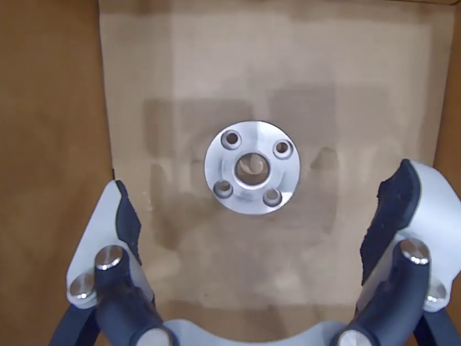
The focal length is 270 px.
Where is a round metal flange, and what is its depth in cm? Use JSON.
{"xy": [253, 166], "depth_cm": 16.6}
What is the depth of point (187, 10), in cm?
15.2
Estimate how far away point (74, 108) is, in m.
0.136
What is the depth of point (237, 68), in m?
0.159
